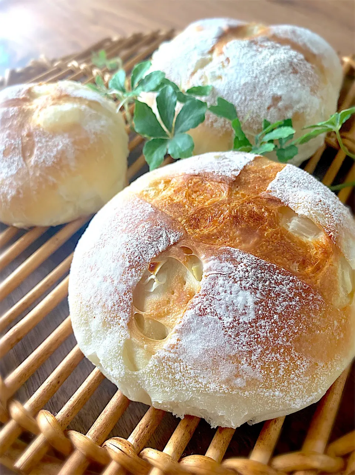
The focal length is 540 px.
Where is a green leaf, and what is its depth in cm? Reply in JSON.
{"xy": [166, 106], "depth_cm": 27.2}
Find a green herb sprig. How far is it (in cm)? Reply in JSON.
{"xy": [170, 123], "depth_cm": 27.5}
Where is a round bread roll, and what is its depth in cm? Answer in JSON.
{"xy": [254, 78], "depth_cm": 29.0}
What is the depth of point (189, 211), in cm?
23.4
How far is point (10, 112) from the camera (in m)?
0.279
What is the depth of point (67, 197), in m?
0.276
